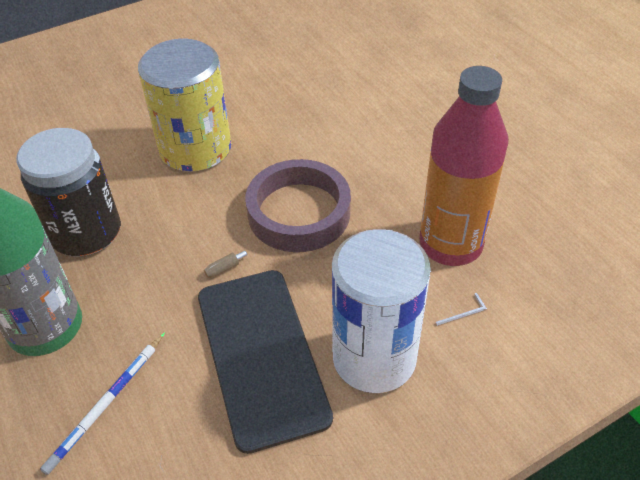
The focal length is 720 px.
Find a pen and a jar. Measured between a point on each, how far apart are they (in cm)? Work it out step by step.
Pen: pixel (99, 407), depth ≈ 54.0 cm
Jar: pixel (69, 191), depth ≈ 58.4 cm
Difference across the image ≈ 17.0 cm
Depth difference = 58.4 − 54.0 = 4.4 cm
Distance = √(difference across the image² + depth difference²) = √(17.0² + 4.4²) = 17.6 cm
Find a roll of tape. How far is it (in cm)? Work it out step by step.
Location: (298, 177)
Edge pixels: (246, 205), (350, 205)
Size in the image = 350 − 246 = 104 px
Real size ≈ 9.4 cm
Depth = focal length × real size / size in the image = 720 × 9.4 / 104 = 65.1 cm
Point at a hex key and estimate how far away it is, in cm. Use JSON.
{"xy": [466, 313], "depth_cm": 59.5}
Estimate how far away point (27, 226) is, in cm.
50.2
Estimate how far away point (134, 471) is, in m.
0.515
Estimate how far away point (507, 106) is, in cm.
77.4
